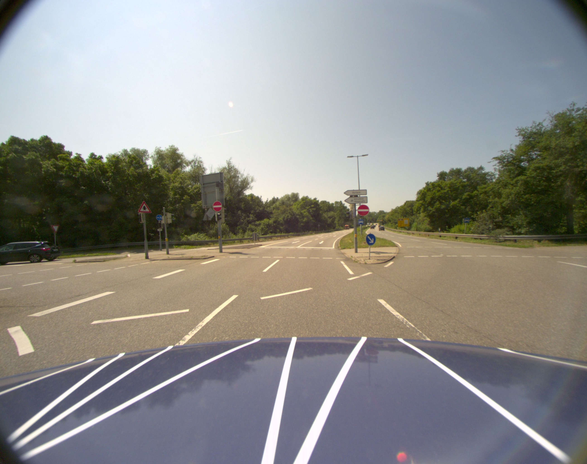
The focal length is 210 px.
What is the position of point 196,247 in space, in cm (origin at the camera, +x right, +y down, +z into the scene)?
(-1111, 148, 2336)

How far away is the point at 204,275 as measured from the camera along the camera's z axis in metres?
7.92

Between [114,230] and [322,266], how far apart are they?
87.1 ft

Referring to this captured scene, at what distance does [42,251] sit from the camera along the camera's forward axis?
14.8 m

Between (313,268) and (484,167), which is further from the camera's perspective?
(484,167)

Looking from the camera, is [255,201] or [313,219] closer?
[255,201]

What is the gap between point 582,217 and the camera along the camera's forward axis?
797 inches

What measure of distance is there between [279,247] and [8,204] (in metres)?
26.2

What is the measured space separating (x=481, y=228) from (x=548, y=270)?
17.5m

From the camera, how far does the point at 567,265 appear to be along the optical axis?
8.53 meters

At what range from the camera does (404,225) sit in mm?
54568

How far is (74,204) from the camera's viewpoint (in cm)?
2162

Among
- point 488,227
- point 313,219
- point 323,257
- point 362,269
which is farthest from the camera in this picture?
point 313,219

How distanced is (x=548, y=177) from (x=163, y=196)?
39.4m

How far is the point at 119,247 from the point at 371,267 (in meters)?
28.2

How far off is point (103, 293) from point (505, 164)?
3182cm

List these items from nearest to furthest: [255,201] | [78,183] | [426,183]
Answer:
1. [78,183]
2. [426,183]
3. [255,201]

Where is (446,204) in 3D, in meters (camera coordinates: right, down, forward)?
(23.20, -4.45, 31.42)

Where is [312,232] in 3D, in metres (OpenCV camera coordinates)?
(5.43, -0.60, 61.78)

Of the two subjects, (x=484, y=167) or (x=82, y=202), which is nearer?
(x=82, y=202)

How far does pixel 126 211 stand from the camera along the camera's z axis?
82.3ft

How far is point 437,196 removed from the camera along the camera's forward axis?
32.4 metres

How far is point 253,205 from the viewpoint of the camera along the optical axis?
160 ft
